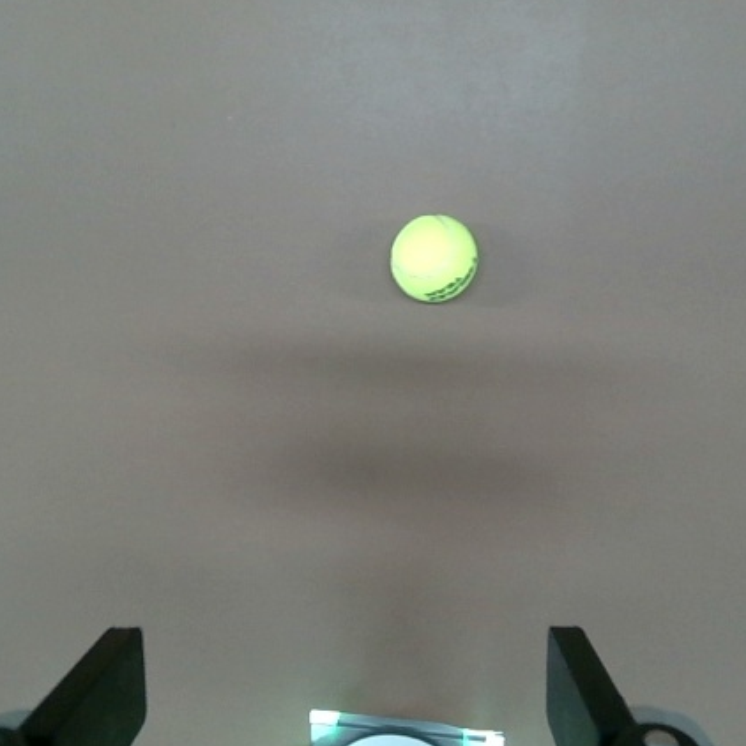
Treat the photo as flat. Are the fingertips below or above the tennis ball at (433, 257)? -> below
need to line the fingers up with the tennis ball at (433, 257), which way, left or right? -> right
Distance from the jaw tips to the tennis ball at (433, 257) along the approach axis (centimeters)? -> 35.2 cm
